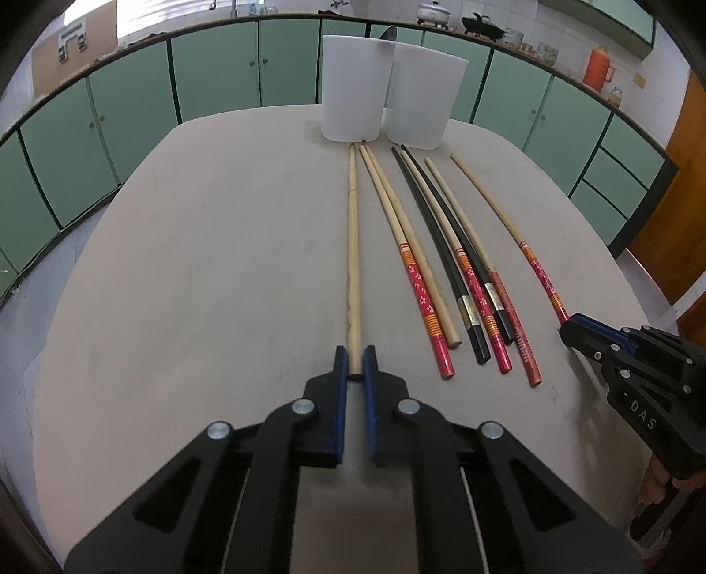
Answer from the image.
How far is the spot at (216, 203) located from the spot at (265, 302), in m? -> about 0.107 meters
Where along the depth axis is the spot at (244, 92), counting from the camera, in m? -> about 1.136 meters
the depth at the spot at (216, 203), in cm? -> about 18.6 centimeters
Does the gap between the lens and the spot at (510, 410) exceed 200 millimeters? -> no
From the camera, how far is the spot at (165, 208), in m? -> about 0.181 meters
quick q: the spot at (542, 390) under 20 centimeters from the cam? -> yes
